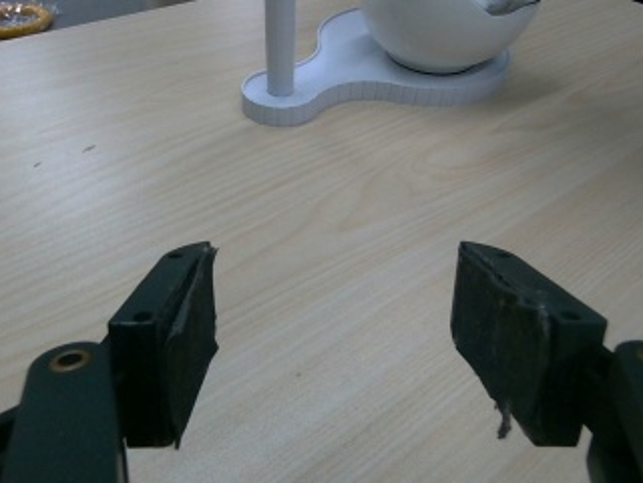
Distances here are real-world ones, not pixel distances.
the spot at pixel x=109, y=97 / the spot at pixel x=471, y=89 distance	0.280 meters.
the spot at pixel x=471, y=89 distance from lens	0.345 meters.
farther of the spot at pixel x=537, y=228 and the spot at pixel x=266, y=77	The spot at pixel x=266, y=77.
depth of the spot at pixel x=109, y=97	0.325 meters.
